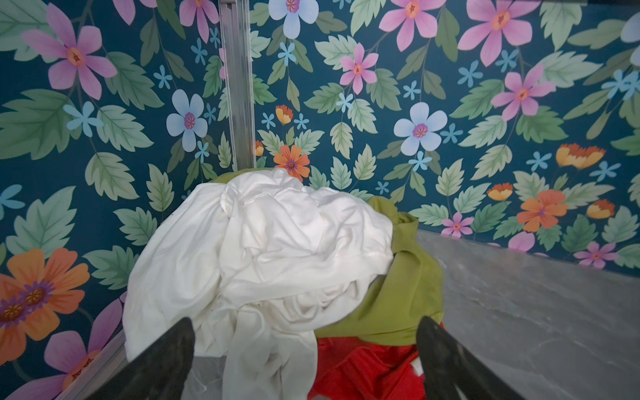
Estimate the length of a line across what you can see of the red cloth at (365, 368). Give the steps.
True span ~ 8.9 cm
Opposite edges: (317, 368), (412, 368)
Span in the image = 412 - 317 = 95 px
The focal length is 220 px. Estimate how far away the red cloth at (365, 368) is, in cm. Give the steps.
Depth = focal length * true span / span in the image = 220 * 8.9 / 95 = 20.6 cm
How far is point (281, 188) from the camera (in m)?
0.32
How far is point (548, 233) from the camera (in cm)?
43.2
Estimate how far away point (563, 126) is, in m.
0.36
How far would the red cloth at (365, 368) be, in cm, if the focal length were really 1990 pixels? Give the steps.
Depth = focal length * true span / span in the image = 1990 * 8.9 / 95 = 186.4 cm
